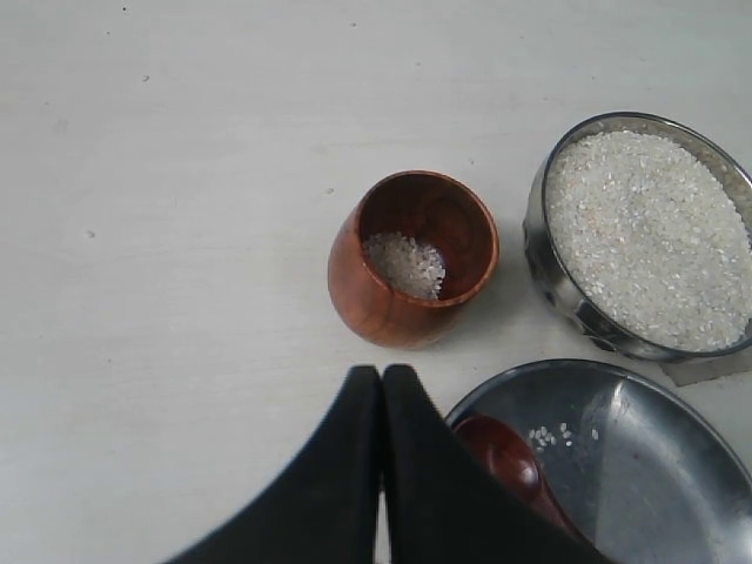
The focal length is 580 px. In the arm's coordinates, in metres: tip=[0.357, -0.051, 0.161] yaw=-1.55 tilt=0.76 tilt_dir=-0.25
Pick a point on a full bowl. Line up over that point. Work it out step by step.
Full bowl: pixel (551, 288)
Spot straight below the gripper: (286, 450)
Offset right in the picture ≈ 0.123 m
Offset up in the picture ≈ 0.076 m
Picture right, in the arm's axes = (cos(yaw), sin(yaw)) = (cos(-1.55), sin(-1.55)) = (0.021, -1.000)
Picture up, in the arm's axes = (-sin(yaw), cos(yaw)) = (1.000, 0.021)
Move = offset right · picture right + offset up · picture up = 0.123 · (0.021, -1.000) + 0.076 · (1.000, 0.021) = (0.079, -0.121) m
Goal = tip + move = (0.357, -0.051) + (0.079, -0.121) = (0.436, -0.172) m
Length of the move = √(0.079² + (-0.121)²) = 0.145 m
Lined up before moving (within 0.02 m)? 0.145 ≥ 0.02, so no
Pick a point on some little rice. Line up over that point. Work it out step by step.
Little rice: pixel (405, 264)
Spot straight below the gripper: (286, 450)
Offset right in the picture ≈ 0.055 m
Offset up in the picture ≈ 0.091 m
Picture right, in the arm's axes = (cos(yaw), sin(yaw)) = (cos(-1.55), sin(-1.55)) = (0.021, -1.000)
Picture up, in the arm's axes = (-sin(yaw), cos(yaw)) = (1.000, 0.021)
Move = offset right · picture right + offset up · picture up = 0.055 · (0.021, -1.000) + 0.091 · (1.000, 0.021) = (0.092, -0.053) m
Goal = tip + move = (0.357, -0.051) + (0.092, -0.053) = (0.449, -0.104) m
Length of the move = √(0.092² + (-0.053)²) = 0.106 m
Lined up before moving (within 0.02 m)? 0.106 ≥ 0.02, so no
